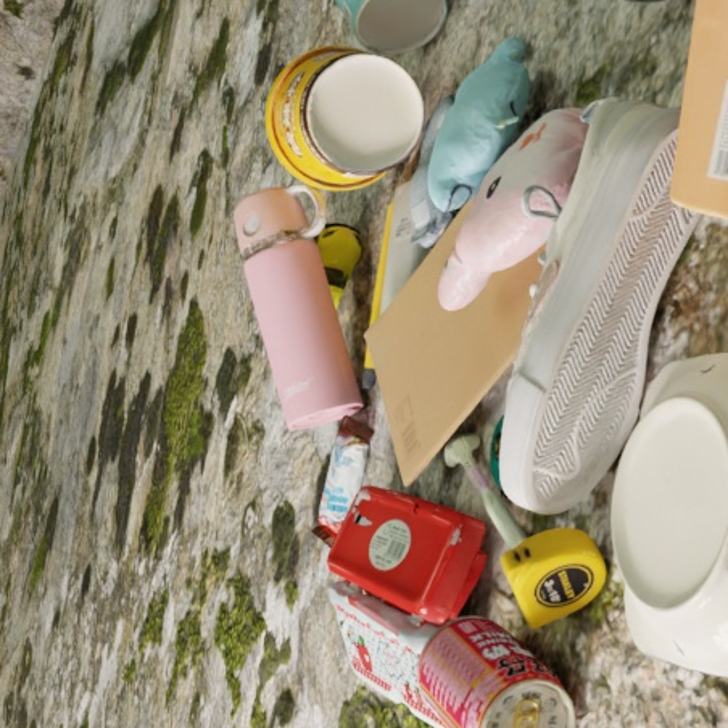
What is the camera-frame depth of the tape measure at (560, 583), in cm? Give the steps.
Edge pixels: (511, 593), (602, 552)
True size parallel to the image plane ≈ 5.7 cm
Size in pixels = √((602 - 511)² + (593 - 552)²) = 100 px
Focal length ≈ 1480 px
Distance = focal length · true size / size in pixels = 1480 · 5.7 / 100 = 84.4 cm
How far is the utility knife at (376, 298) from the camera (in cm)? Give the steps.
Edge pixels: (394, 203), (367, 378)
True size parallel to the image plane ≈ 14.4 cm
Size in pixels = √((394 - 367)² + (378 - 203)²) = 177 px
Distance = focal length · true size / size in pixels = 1480 · 14.4 / 177 = 120.4 cm
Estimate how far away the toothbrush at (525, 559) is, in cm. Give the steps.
Edge pixels: (487, 427), (579, 611)
True size parallel to the image plane ≈ 13.1 cm
Size in pixels = √((579 - 487)² + (611 - 427)²) = 206 px
Distance = focal length · true size / size in pixels = 1480 · 13.1 / 206 = 94.1 cm
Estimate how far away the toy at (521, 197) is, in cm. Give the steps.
Edge pixels: (583, 111), (446, 311)
True size parallel to the image plane ≈ 15.4 cm
Size in pixels = √((583 - 446)² + (311 - 111)²) = 242 px
Distance = focal length · true size / size in pixels = 1480 · 15.4 / 242 = 94.2 cm
